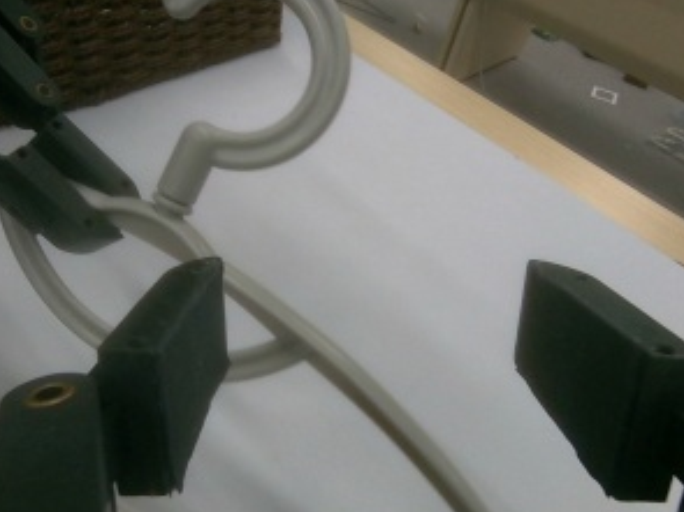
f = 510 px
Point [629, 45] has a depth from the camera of 139.3 centimeters.
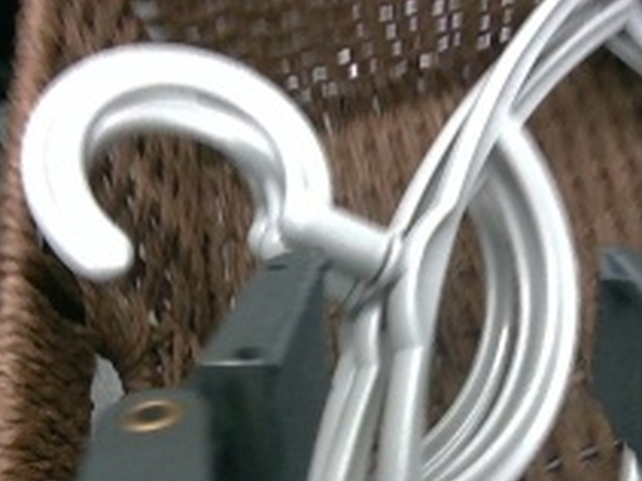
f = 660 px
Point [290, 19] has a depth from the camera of 26.8 centimeters.
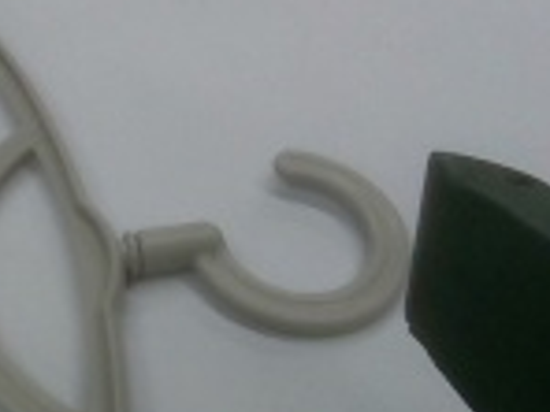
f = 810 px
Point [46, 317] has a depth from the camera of 21.7 centimeters.
